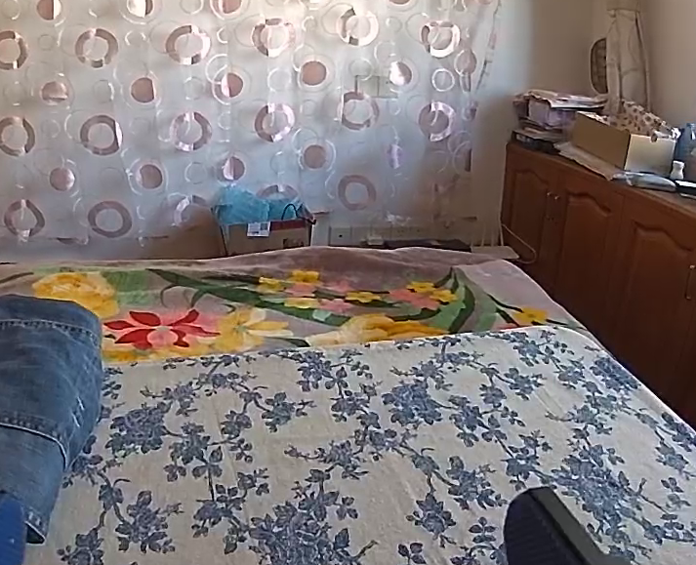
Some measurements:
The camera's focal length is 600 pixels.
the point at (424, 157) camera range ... 7.5 feet.
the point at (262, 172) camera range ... 7.2 feet.
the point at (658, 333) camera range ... 5.3 feet.
